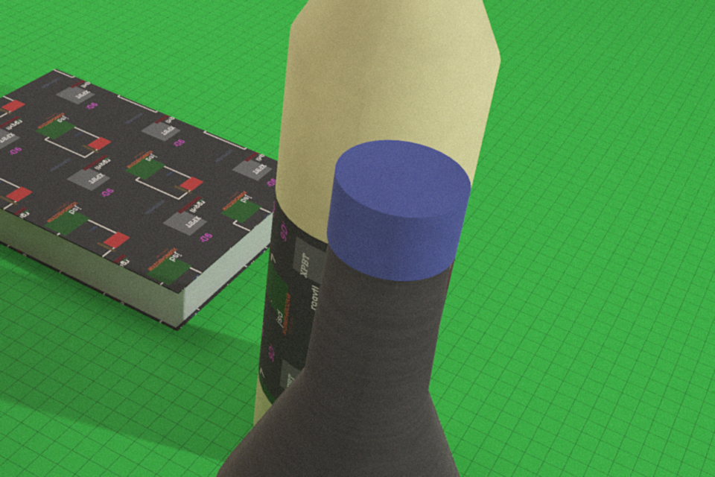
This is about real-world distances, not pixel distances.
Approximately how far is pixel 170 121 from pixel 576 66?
40.7 cm

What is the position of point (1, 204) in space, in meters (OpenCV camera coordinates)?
(-0.219, -0.021, 0.642)

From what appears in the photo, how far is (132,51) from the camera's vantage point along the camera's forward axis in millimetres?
879

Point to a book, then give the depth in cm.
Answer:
[129, 197], 66.4 cm

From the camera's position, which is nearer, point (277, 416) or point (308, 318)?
point (277, 416)

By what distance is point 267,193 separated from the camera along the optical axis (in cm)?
68.7

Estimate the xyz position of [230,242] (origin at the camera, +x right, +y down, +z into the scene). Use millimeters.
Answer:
(-78, 3, 640)

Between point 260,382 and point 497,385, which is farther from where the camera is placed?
point 497,385

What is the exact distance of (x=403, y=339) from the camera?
0.777 feet

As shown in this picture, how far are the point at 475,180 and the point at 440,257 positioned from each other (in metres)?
0.567

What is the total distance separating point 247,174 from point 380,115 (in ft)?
1.016

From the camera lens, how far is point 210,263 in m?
0.622

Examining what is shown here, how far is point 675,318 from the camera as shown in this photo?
0.684 m

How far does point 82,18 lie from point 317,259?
55.3 centimetres

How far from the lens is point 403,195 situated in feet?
0.725

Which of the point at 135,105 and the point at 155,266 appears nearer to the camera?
the point at 155,266

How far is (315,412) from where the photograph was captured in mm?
256

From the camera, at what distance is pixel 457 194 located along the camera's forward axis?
0.735 ft
